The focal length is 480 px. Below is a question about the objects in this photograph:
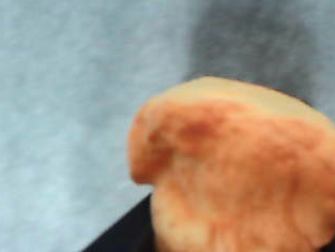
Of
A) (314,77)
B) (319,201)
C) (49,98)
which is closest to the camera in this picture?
(319,201)

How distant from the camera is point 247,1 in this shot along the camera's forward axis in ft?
0.386

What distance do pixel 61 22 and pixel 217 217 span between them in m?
0.073

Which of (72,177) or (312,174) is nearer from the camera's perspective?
(312,174)

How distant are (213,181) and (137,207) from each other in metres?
0.027

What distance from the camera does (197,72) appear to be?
12.6cm

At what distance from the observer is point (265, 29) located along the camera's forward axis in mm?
119

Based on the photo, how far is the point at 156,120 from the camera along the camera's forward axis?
0.305 ft

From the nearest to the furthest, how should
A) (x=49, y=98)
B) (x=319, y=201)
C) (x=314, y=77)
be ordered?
(x=319, y=201), (x=314, y=77), (x=49, y=98)

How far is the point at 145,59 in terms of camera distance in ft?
0.424

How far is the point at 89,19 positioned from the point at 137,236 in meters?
0.061

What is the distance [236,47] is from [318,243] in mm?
55

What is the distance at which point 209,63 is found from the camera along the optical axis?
0.125 metres

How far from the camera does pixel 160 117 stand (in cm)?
9.3

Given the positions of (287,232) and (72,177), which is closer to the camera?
(287,232)

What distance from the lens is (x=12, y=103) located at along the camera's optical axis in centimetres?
14.3

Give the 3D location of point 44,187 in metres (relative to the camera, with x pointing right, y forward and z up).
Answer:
(-0.035, 0.148, -0.017)

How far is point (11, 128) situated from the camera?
14.5 cm

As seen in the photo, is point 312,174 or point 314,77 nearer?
point 312,174

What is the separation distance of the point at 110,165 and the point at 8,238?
0.041m

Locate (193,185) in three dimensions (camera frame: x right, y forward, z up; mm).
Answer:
(5, 89, -11)

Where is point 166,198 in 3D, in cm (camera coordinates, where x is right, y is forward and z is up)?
(0.0, 9.2, -1.3)

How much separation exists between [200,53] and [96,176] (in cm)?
4.7
